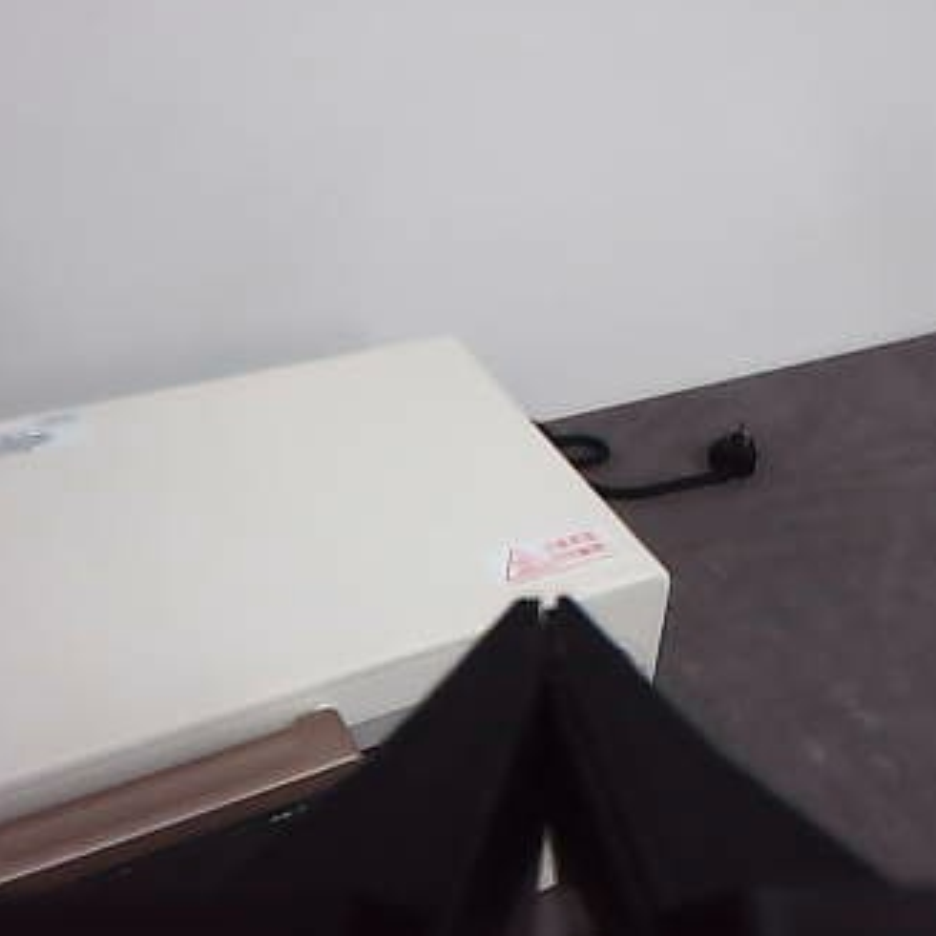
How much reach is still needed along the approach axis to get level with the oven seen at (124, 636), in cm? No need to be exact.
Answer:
Around 30 centimetres to go.
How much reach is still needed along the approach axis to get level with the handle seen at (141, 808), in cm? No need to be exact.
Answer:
Around 24 centimetres to go.
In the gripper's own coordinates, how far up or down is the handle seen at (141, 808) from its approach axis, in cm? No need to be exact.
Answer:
Move 21 centimetres down.
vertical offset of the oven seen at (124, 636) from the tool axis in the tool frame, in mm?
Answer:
Go 179 millimetres down.
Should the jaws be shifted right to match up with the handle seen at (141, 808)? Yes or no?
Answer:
no
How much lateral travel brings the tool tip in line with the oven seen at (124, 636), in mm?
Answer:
Approximately 152 millimetres left.
